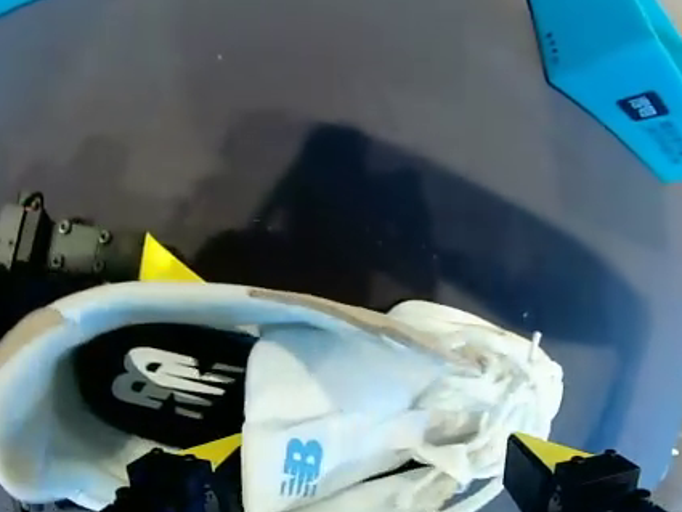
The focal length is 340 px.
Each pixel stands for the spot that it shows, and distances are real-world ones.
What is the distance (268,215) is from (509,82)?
0.806ft

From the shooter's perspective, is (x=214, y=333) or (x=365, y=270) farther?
(x=365, y=270)

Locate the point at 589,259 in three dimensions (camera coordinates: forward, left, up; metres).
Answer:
(0.273, -0.246, 0.007)

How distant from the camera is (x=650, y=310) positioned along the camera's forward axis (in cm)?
33.0

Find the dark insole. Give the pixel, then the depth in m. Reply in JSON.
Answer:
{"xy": [162, 377], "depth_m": 0.123}

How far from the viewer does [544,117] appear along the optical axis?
266 mm

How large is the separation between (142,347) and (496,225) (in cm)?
23.5

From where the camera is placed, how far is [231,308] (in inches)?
3.51

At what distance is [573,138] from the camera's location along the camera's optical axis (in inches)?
11.06

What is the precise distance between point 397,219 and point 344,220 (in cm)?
3.4

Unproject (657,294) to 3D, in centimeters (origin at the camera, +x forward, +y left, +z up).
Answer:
(34.2, -47.2, -3.3)

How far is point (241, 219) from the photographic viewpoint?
0.583 feet

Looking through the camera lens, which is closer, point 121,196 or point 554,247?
point 121,196

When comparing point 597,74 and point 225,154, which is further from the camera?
point 597,74

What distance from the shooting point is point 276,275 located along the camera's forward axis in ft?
0.59

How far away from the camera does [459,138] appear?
8.97 inches

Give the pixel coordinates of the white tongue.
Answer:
(307, 440)

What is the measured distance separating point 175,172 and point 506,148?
23.8 centimetres

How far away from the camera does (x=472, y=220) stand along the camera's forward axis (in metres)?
0.23
